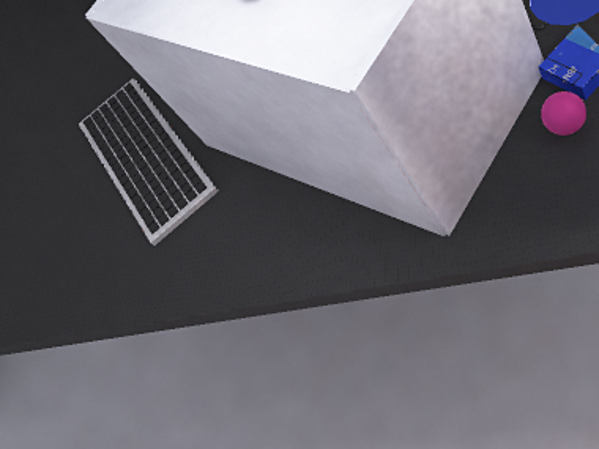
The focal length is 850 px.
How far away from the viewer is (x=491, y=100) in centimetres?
107.8

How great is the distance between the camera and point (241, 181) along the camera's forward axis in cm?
132.0

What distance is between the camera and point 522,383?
1.662m

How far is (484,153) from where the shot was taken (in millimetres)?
1109

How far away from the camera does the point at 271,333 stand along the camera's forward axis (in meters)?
1.984

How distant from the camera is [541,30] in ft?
3.942

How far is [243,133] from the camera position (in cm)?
121.3

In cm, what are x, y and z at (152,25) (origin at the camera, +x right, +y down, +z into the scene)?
(-18.8, -25.4, 107.8)

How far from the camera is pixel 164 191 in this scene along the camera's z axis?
1.361 meters

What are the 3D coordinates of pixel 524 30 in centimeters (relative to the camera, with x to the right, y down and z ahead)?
(29.4, -25.3, 108.7)

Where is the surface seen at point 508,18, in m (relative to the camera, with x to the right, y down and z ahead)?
(0.263, -0.260, 1.047)

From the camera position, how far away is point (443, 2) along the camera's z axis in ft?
3.057
